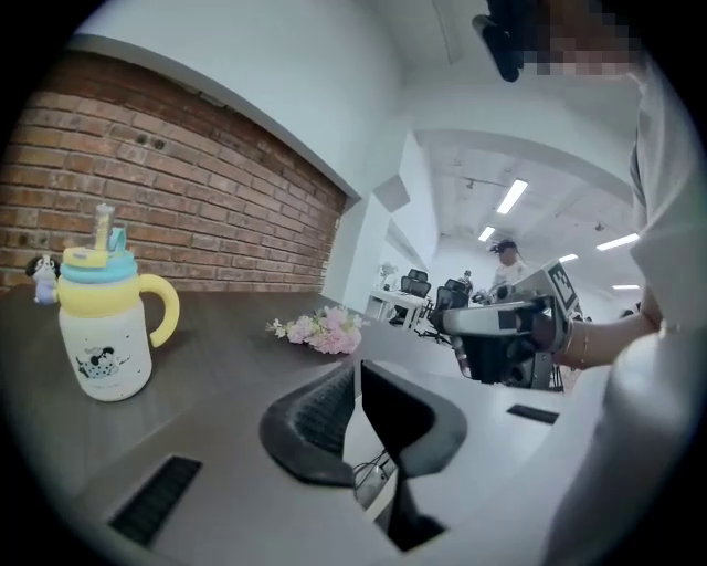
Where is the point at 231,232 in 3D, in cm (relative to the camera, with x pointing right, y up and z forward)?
(-50.8, 20.0, 58.6)

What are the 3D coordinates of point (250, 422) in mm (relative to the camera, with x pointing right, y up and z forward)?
(-126, -172, 145)

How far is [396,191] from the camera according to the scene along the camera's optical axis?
111.4 centimetres

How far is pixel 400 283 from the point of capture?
2.794 m

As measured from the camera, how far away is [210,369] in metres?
0.194

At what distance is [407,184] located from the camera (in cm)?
109.8

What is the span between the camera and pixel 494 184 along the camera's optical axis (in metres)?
2.265

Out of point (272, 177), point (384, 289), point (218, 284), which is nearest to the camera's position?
point (218, 284)

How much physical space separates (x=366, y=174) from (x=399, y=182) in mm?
235

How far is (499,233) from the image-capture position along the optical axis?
3.664m

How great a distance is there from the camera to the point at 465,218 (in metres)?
4.031

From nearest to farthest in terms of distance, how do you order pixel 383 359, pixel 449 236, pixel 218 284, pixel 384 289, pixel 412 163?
pixel 383 359, pixel 218 284, pixel 412 163, pixel 384 289, pixel 449 236

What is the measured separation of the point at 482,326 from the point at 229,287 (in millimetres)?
839

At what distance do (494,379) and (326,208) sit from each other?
1.088 metres

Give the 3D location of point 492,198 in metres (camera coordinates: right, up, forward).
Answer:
(2.909, 1.741, 2.713)

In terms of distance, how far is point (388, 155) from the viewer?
96.8 centimetres

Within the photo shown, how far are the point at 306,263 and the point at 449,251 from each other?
4585 millimetres

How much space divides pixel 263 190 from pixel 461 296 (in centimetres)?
269.9

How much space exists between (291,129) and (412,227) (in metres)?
2.015

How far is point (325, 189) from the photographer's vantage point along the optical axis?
0.941m

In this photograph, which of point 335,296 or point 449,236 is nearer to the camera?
point 335,296

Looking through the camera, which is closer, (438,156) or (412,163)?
(412,163)
